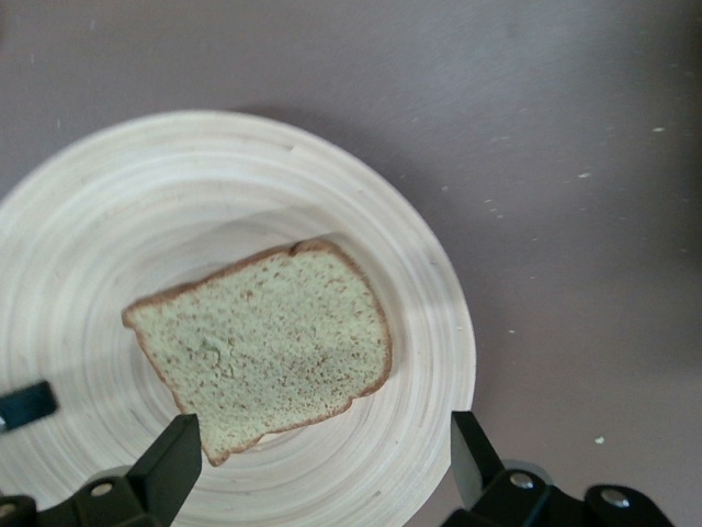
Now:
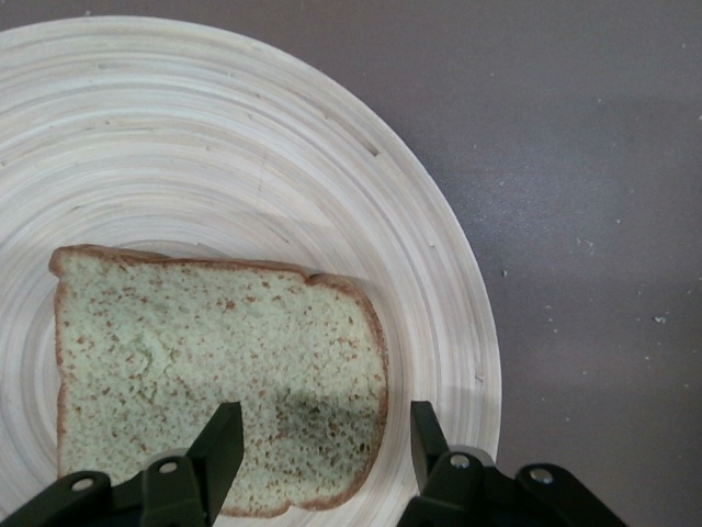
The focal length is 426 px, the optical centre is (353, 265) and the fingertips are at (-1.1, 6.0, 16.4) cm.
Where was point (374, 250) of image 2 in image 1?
[324, 211]
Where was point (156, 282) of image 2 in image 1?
[195, 302]
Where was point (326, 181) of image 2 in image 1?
[269, 180]
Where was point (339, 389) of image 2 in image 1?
[346, 313]
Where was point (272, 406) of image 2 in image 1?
[309, 344]
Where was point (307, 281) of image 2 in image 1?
[290, 254]
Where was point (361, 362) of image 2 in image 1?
[351, 289]
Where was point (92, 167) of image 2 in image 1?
[113, 248]
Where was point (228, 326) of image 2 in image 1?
[255, 307]
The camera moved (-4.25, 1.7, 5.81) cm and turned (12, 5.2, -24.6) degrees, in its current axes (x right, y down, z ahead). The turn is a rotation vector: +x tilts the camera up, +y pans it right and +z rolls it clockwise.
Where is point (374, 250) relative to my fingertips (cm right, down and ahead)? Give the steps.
Same point in image 1: (324, 211)
Lens distortion: small
With the camera's turn undone = (324, 211) rotated by (-12, -5.2, 24.6) degrees = (293, 282)
Shift in x = 293 - 374 = -81 px
Pixels from centre = 293 - 353 = -60 px
Depth = (focal length * move right - pixels from centre * move ahead) / shift = (426 * (-4.25) - (-60) * 5.81) / (-81) = (-1810.5 - (-348.6)) / (-81) = -1461.9 / (-81) = 18.0 cm
Right of the camera = (x - centre x) * depth / focal length = (374 - 353) * 18.0 / 426 = 0.9 cm
Down from the camera = (y - centre y) * depth / focal length = (250 - 265) * 18.0 / 426 = -0.6 cm
From the fingertips = (right, down, depth) - fingertips = (0.9, -0.6, 18.0) - (-1.1, 6.0, 16.4) = (2.0, -6.6, 1.6) cm
Is that point where the fingertips would close? no
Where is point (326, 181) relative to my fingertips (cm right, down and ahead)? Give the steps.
Same point in image 1: (269, 180)
Lens distortion: small
With the camera's turn undone = (269, 180) rotated by (-12, -5.2, 24.6) degrees = (256, 232)
Shift in x = 256 - 326 = -70 px
Pixels from centre = 256 - 353 = -97 px
Depth = (focal length * move right - pixels from centre * move ahead) / shift = (426 * (-4.25) - (-97) * 5.81) / (-70) = (-1810.5 - (-563.57)) / (-70) = -1246.93 / (-70) = 17.8 cm
Right of the camera = (x - centre x) * depth / focal length = (326 - 353) * 17.8 / 426 = -1.1 cm
Down from the camera = (y - centre y) * depth / focal length = (181 - 265) * 17.8 / 426 = -3.5 cm
From the fingertips = (right, down, depth) - fingertips = (-1.1, -3.5, 17.8) - (-1.1, 6.0, 16.4) = (0.0, -9.5, 1.4) cm
Is that point where the fingertips would close? no
